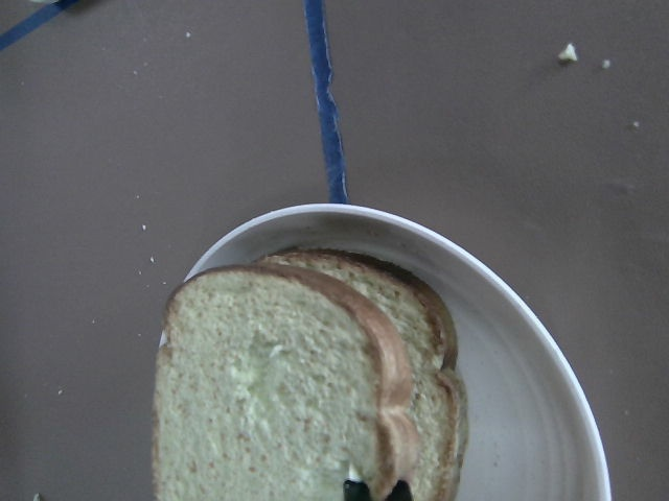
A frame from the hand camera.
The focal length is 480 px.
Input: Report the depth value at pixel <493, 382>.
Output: around 18.9cm
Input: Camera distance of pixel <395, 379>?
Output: around 14.1cm
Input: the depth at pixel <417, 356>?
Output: around 17.5cm
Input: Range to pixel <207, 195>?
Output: around 25.6cm
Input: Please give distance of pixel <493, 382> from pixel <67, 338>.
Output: around 28.4cm
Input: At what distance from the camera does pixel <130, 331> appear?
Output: around 29.7cm
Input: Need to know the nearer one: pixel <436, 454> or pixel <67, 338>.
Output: pixel <436, 454>
